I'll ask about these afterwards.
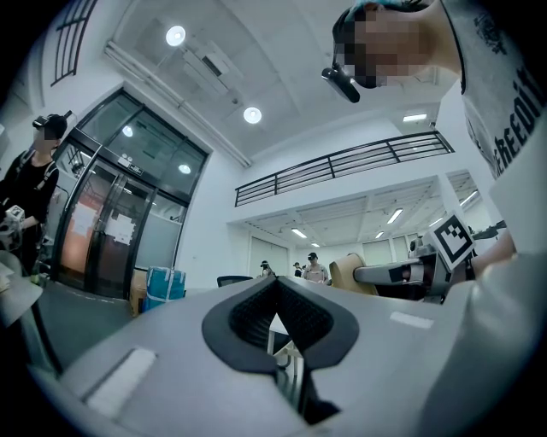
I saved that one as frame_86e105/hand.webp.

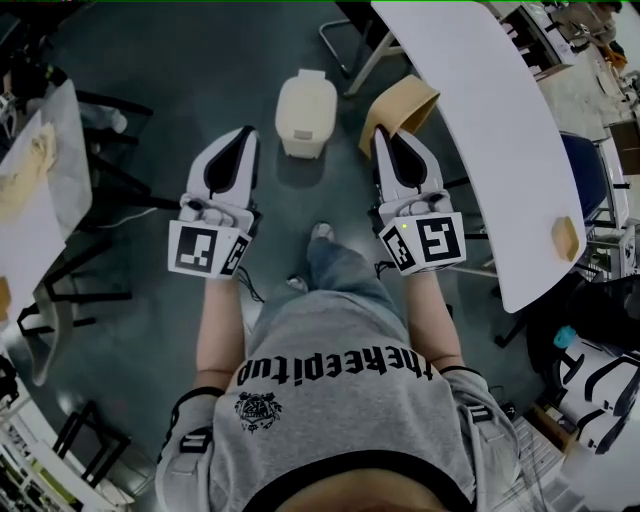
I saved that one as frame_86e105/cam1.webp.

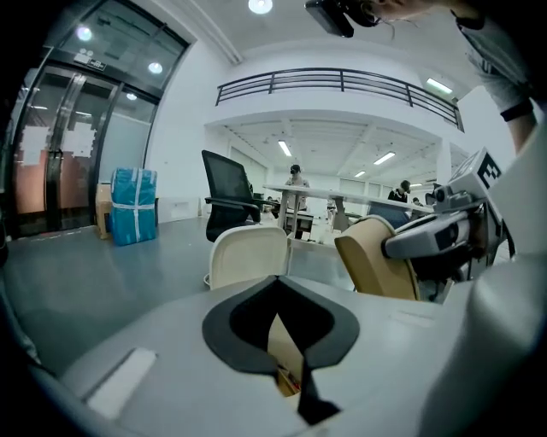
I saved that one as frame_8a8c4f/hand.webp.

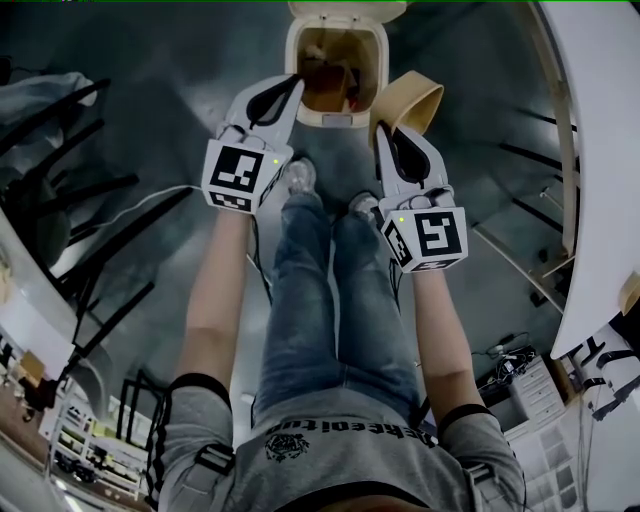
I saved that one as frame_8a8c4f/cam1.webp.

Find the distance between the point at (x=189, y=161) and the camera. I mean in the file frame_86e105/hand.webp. 10.7 feet or so.
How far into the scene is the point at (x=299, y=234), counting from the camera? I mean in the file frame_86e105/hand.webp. The point at (x=299, y=234) sits about 14.2 feet away.
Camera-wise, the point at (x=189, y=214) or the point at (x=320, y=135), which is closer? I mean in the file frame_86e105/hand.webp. The point at (x=189, y=214), it seems.
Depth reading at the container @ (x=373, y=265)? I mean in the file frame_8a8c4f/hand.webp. About 0.4 feet.
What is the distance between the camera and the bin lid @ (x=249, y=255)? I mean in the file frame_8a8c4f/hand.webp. Approximately 0.9 feet.
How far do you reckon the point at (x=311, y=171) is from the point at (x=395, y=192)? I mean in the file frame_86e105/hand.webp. approx 7.2 feet
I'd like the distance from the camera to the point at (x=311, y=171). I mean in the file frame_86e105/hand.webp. About 10.0 feet.
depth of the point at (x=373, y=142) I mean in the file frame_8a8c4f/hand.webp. 9.3 feet, roughly.
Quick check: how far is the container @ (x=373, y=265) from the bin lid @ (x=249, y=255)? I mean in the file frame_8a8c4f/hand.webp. I'd say 0.7 feet.
